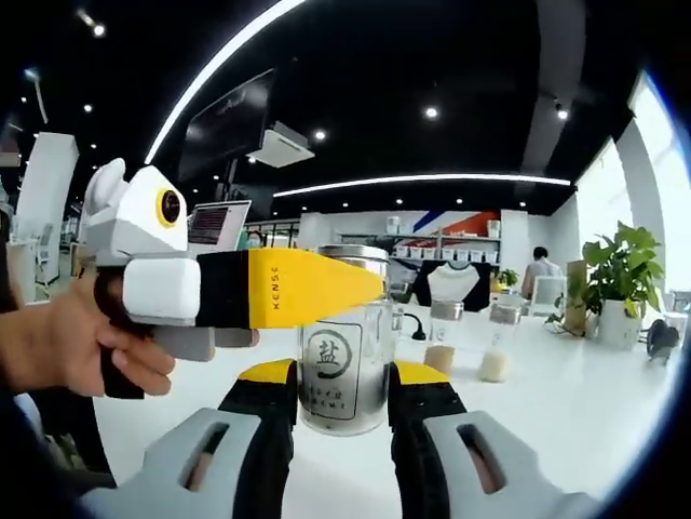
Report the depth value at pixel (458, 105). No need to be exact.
2.0 metres
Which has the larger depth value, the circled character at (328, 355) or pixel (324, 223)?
Pixel (324, 223)
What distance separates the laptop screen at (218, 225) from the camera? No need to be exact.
0.8 metres
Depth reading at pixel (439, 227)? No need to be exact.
4.9 metres
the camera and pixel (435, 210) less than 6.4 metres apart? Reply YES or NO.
YES
